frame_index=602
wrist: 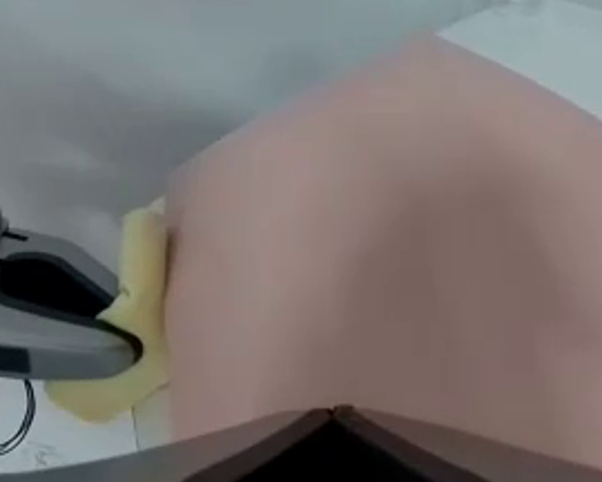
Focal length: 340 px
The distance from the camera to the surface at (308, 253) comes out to 6 inches.
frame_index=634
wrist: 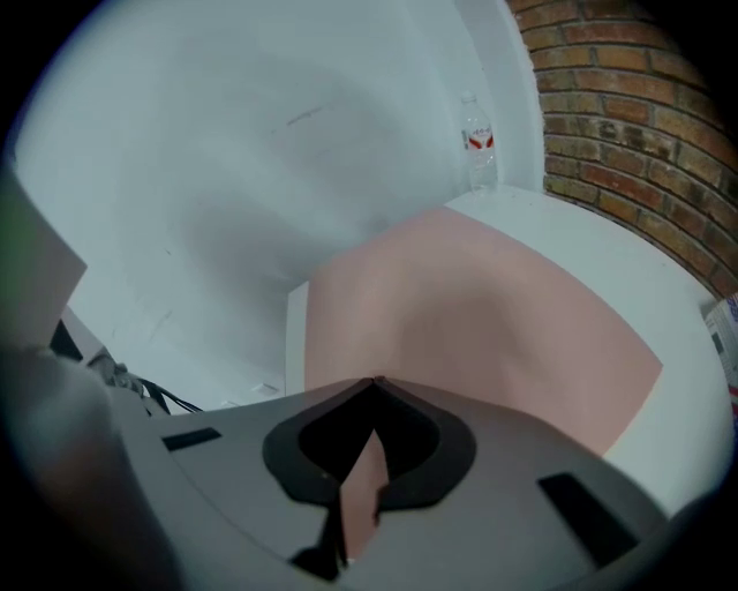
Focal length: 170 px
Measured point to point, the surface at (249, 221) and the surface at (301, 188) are 6 inches apart.
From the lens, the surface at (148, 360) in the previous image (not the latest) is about 6 inches away.
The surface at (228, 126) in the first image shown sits 17 inches from the camera.
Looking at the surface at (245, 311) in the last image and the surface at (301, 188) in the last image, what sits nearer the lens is the surface at (301, 188) in the last image.
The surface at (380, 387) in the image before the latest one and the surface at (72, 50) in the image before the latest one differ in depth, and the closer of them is the surface at (380, 387) in the image before the latest one.
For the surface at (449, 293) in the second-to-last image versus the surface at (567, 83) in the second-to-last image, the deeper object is the surface at (567, 83) in the second-to-last image.
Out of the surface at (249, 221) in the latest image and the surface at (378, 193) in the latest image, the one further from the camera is the surface at (378, 193) in the latest image.
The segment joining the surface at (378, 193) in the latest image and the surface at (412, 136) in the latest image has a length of 7 inches.
